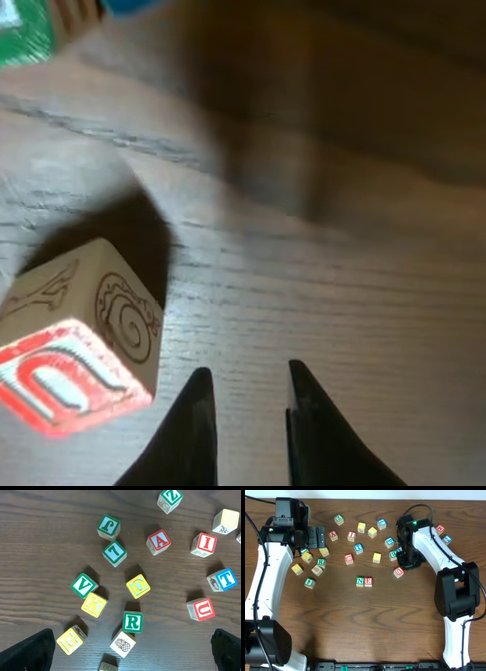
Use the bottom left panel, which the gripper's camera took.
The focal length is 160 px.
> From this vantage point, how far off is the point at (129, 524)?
11.8 in
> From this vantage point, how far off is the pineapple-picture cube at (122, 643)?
9.8 in
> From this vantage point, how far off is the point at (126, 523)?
11.8 in
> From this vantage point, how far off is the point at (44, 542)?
11.8 in
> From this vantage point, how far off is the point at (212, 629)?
10.9 in
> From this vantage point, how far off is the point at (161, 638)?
10.9 in
